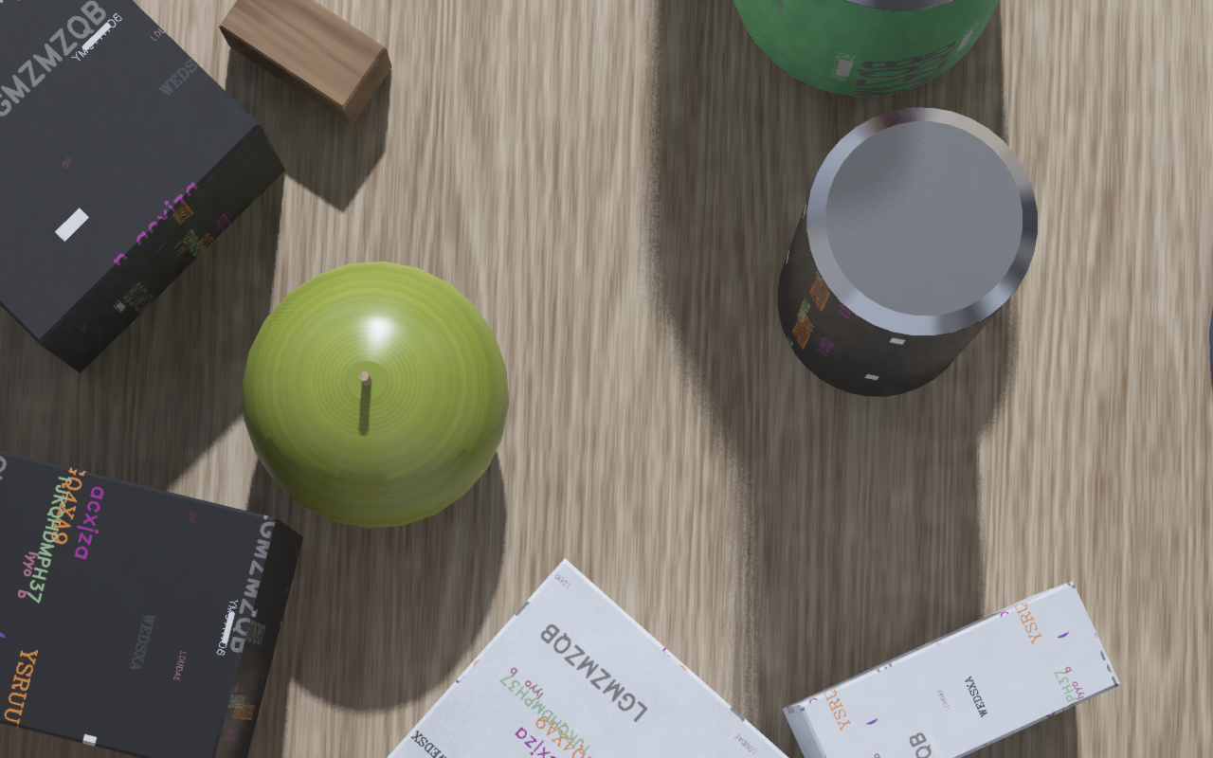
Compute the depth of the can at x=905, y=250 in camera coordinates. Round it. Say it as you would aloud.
Twenty-eight inches.

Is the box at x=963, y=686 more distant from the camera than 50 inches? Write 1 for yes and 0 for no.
0

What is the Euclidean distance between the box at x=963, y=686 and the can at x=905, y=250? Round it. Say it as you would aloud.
Five inches.

